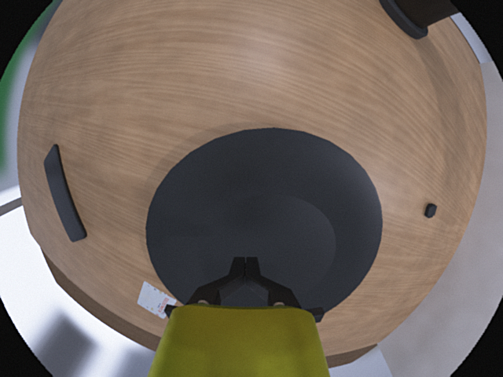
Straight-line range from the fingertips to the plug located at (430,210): 0.256 m.
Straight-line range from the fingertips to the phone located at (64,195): 0.278 m.
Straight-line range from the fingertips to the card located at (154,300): 0.200 m.
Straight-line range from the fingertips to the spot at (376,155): 0.157 m.
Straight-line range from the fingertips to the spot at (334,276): 0.120 m.
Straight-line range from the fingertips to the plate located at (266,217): 0.045 m.
